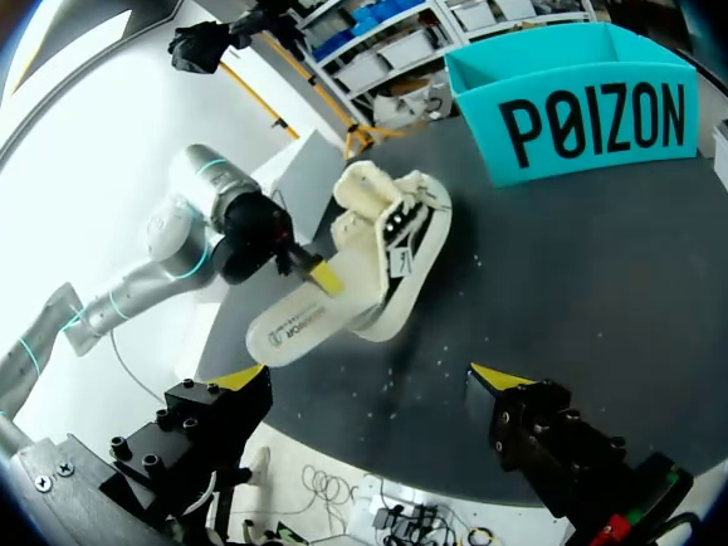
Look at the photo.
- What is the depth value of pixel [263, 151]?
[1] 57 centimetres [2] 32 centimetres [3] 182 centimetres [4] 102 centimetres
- [3]
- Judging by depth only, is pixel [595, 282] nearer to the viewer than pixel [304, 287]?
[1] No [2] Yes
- [2]
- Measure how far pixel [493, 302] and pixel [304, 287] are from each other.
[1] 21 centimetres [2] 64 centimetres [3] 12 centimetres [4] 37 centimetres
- [1]
